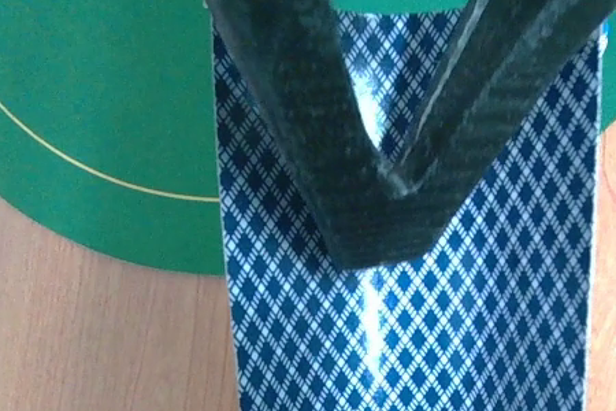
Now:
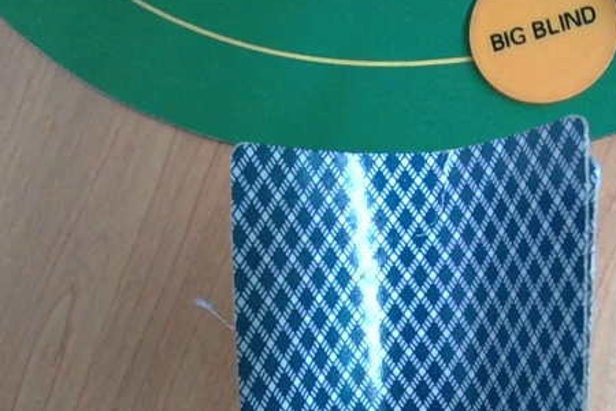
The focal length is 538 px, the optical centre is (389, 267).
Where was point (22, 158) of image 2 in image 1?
[89, 331]
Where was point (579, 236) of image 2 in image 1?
moved
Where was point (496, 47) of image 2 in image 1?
hidden
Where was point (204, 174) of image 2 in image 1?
[228, 305]
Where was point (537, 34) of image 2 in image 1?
hidden
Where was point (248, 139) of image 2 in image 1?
hidden
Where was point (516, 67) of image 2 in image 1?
hidden
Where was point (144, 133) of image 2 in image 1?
[175, 286]
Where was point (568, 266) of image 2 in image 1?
moved
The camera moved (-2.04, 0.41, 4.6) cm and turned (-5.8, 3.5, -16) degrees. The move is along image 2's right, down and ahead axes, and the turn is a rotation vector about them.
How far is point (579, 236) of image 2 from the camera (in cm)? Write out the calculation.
Match in image 1: it moved, so can't triangulate
Depth ≈ 6.8 cm
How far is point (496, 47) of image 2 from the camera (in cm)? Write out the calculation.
Match in image 1: hidden, so can't triangulate
Depth ≈ 17.9 cm
